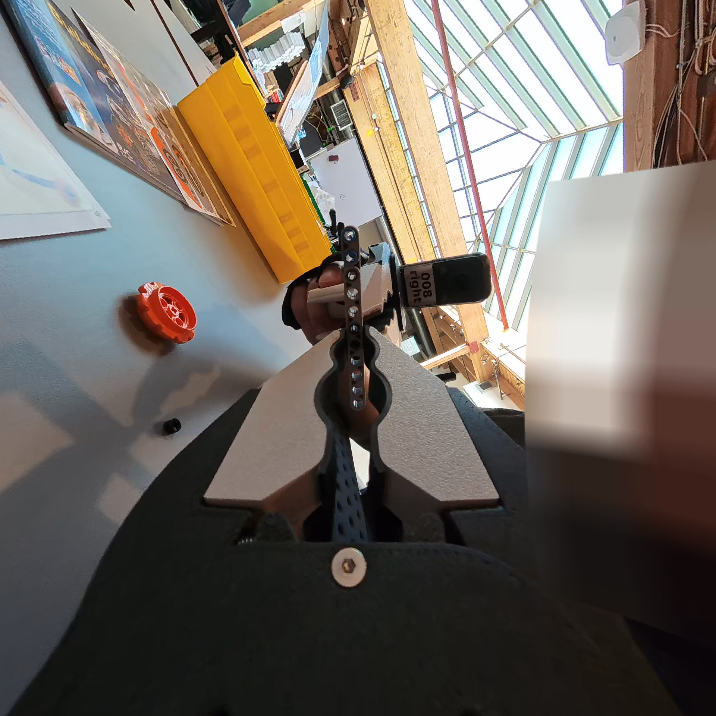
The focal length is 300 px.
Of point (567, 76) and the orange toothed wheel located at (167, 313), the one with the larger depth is point (567, 76).
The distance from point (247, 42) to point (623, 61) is 5.24 m.
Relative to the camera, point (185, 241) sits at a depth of 0.26 m.
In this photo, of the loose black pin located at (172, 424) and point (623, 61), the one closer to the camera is the loose black pin located at (172, 424).
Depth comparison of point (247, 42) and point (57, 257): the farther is point (247, 42).
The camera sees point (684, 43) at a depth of 1.69 m.
